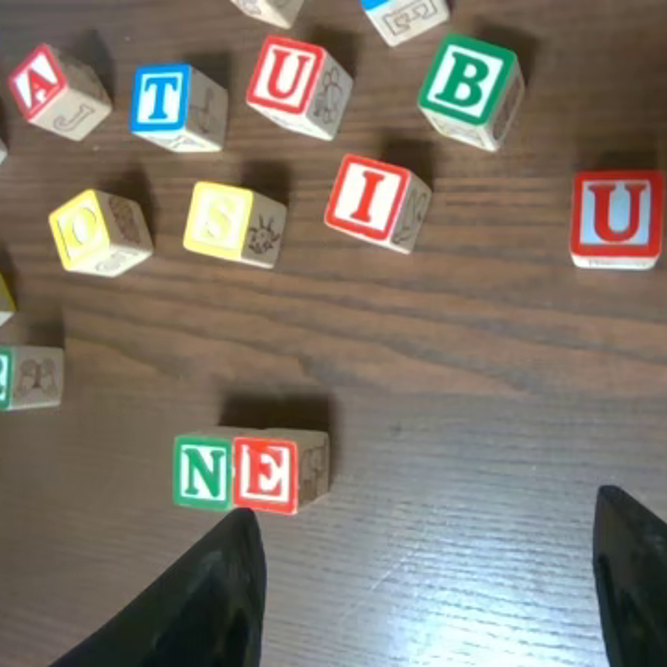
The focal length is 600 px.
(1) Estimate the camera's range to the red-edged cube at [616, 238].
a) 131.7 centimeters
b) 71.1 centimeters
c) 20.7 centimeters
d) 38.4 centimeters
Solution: c
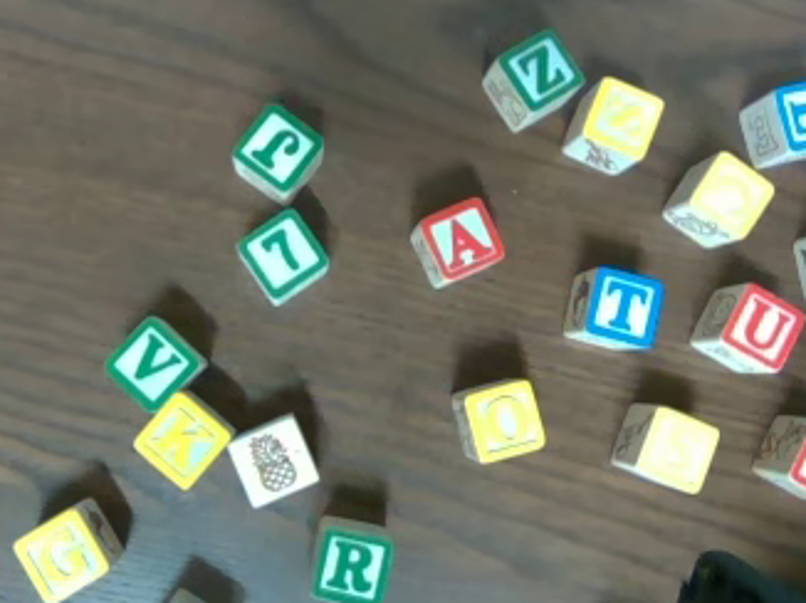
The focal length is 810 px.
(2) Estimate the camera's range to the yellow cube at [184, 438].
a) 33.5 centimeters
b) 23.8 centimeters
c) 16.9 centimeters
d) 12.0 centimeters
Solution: a
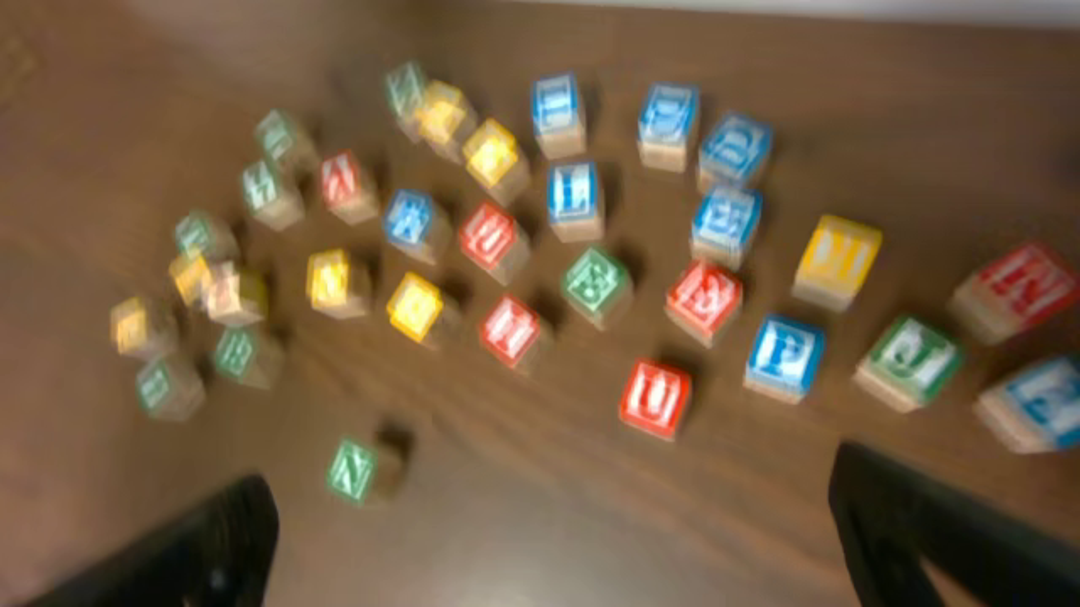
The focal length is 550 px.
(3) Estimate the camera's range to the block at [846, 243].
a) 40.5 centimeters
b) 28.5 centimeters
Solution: b
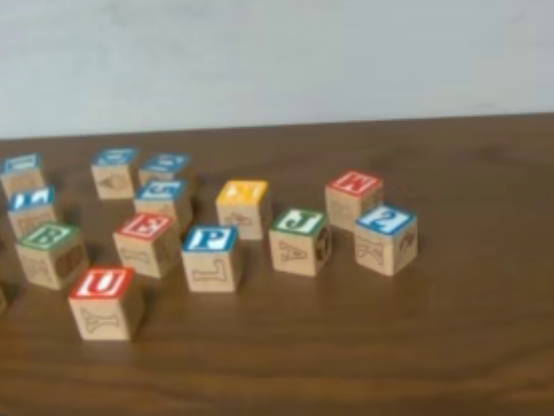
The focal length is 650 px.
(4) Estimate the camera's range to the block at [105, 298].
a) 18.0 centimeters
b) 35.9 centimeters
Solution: b
